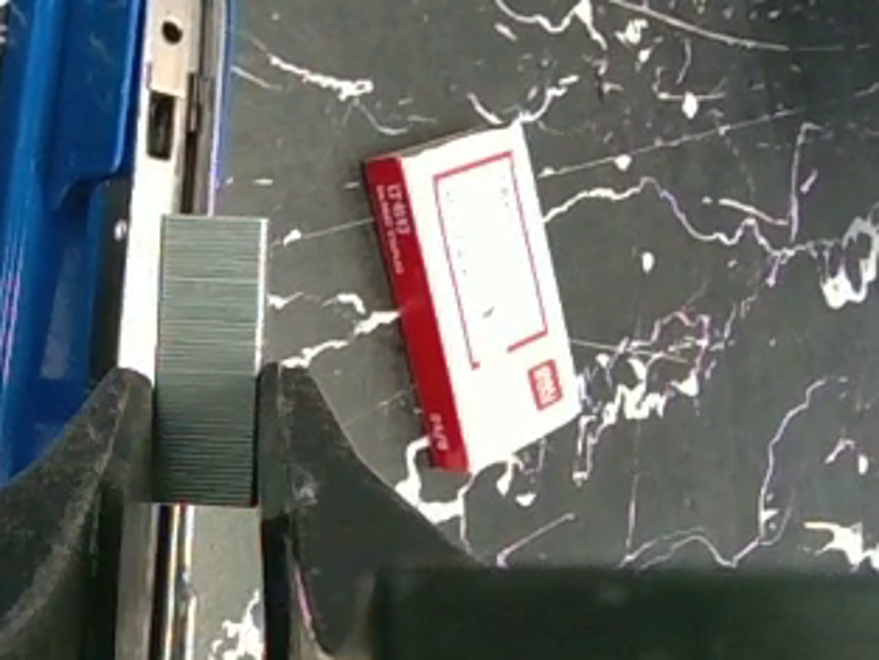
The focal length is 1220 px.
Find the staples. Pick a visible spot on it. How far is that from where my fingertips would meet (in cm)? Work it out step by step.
Where the fingertips would meet: at (204, 392), depth: about 14.9 cm
Staples: at (214, 330), depth: about 14.6 cm
Forward = object depth - fingertip depth = 14.6 - 14.9 = -0.3 cm
Right of the fingertips: about 0.1 cm
Down from the fingertips: about -0.8 cm
Total distance = sqrt(forward^2 + right^2 + down^2) = sqrt((-0.3)^2 + 0.1^2 + (-0.8)^2) = 0.9 cm
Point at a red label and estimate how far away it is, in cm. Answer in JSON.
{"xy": [478, 299], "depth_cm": 25.9}
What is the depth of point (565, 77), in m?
0.30
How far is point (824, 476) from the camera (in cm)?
36.4
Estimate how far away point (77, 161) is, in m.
0.20
